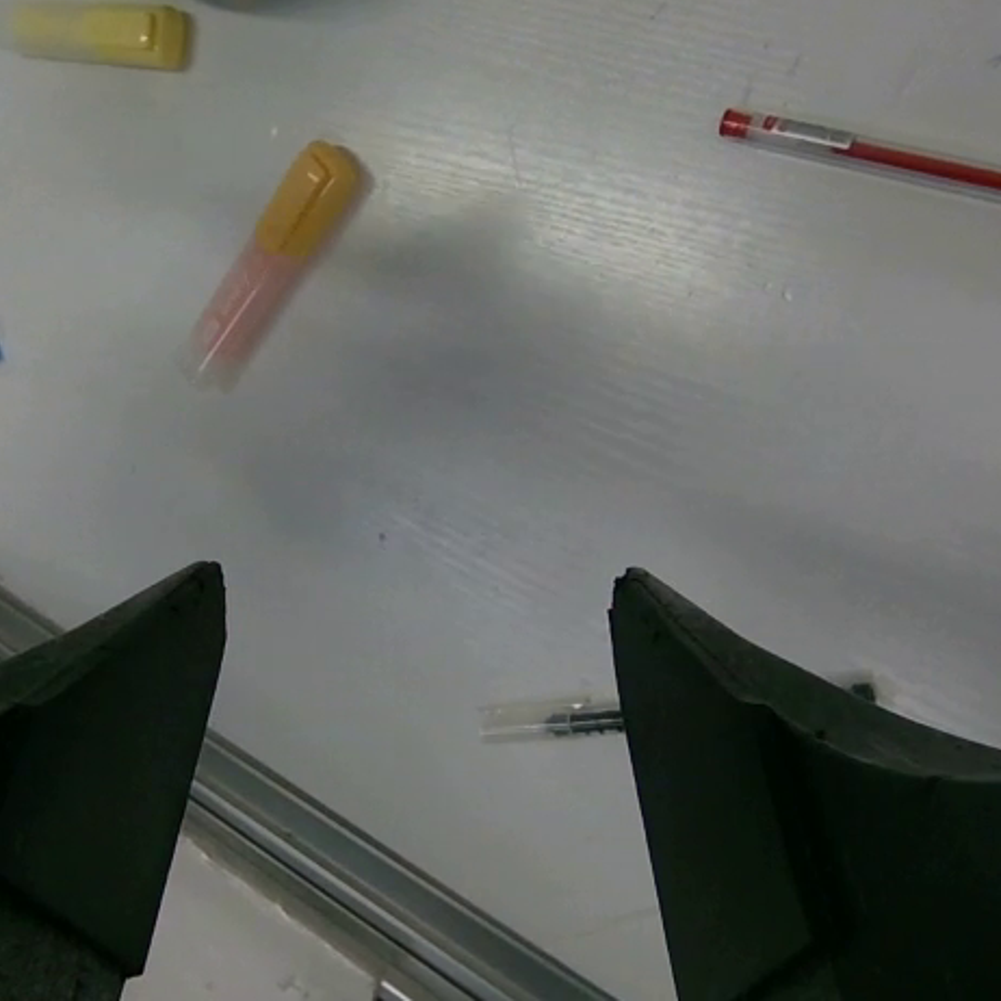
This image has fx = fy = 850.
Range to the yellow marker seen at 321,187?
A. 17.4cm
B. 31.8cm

B

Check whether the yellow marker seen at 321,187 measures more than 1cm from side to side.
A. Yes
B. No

A

